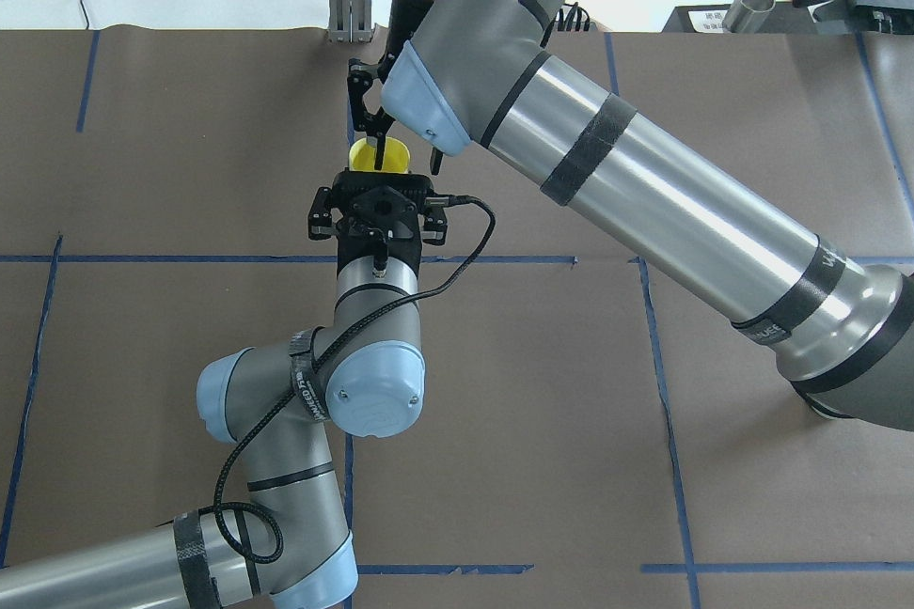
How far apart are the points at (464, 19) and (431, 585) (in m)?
0.59
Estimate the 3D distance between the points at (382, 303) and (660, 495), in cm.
47.6
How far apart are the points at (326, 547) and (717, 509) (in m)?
0.52
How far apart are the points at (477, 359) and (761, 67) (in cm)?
67.4
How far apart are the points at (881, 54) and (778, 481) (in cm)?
73.1
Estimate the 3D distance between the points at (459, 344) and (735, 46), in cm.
67.8
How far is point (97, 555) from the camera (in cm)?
50.6
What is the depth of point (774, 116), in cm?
98.8
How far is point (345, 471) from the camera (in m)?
0.79
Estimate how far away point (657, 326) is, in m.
0.86
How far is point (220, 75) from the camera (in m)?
1.02
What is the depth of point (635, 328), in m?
0.86
